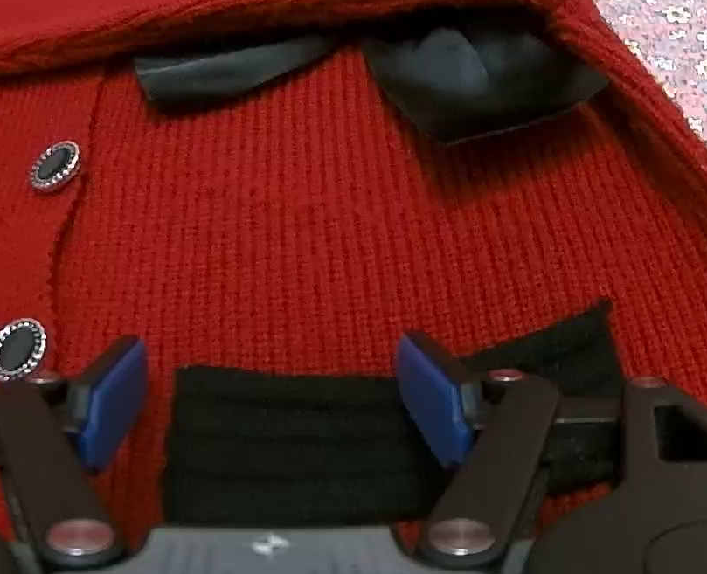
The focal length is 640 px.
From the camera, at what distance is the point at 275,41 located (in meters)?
0.221

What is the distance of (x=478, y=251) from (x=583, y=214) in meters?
0.034

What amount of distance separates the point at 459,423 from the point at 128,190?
0.145m

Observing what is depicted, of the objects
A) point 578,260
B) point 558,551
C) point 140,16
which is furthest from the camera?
point 140,16

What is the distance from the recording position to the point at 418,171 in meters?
0.194

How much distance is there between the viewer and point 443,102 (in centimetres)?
20.0

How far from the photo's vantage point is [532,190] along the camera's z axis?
7.34 inches

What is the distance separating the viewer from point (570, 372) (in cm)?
15.7

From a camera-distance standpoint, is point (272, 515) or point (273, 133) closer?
point (272, 515)

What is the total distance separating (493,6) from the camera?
0.212 meters

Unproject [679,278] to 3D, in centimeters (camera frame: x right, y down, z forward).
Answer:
(9.2, 0.0, 16.8)

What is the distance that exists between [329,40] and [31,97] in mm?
123

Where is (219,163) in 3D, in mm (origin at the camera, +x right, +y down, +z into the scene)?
(-43, -40, 204)

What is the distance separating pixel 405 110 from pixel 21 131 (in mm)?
146

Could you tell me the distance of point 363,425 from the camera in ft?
0.510

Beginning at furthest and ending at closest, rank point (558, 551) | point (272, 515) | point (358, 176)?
point (358, 176) > point (272, 515) > point (558, 551)

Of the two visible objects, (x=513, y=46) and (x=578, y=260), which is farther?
(x=513, y=46)

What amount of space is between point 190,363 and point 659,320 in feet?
0.415

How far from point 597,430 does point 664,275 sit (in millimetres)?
97

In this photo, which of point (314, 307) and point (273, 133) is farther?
point (273, 133)

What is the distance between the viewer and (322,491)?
0.490 ft

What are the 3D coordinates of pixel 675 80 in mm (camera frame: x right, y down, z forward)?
(123, -71, 212)

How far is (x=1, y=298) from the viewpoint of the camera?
0.182 m
